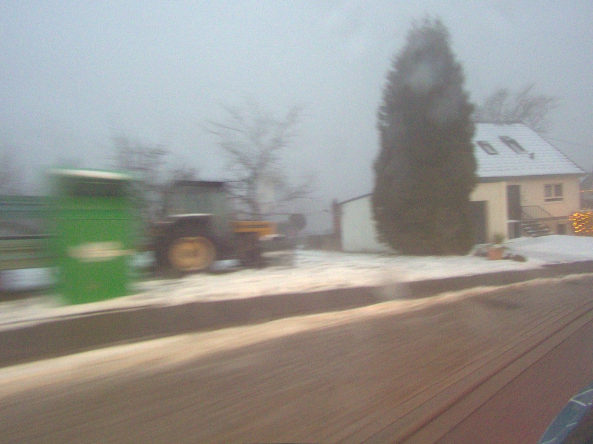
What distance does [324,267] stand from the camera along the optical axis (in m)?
9.48

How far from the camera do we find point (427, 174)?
14.0 m

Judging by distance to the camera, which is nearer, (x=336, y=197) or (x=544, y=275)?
(x=544, y=275)

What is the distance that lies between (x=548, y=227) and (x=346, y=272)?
764 inches

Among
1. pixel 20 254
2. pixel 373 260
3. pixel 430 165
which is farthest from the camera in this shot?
pixel 430 165

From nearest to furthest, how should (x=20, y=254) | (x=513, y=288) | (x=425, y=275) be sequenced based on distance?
(x=20, y=254), (x=513, y=288), (x=425, y=275)

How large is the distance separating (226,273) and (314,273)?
207 cm

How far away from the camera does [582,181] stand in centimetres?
2521

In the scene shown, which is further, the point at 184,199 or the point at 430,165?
the point at 430,165

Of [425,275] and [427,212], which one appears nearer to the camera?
[425,275]

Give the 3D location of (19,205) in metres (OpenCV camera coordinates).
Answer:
(-6.23, -0.35, 8.10)

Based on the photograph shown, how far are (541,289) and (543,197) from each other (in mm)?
19824

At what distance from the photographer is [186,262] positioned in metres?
8.68

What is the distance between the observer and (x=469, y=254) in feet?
45.7

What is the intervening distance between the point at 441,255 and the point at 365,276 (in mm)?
6610

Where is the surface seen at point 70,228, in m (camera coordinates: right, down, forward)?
(-3.34, 0.09, 5.35)

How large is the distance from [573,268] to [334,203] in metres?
14.2

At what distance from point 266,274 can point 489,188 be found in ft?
49.4

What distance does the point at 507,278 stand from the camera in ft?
27.9

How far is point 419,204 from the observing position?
1414cm

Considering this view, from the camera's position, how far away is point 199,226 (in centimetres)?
866

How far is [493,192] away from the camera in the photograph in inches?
735

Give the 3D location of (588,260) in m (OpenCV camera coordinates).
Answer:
(9.55, 1.21, 12.33)
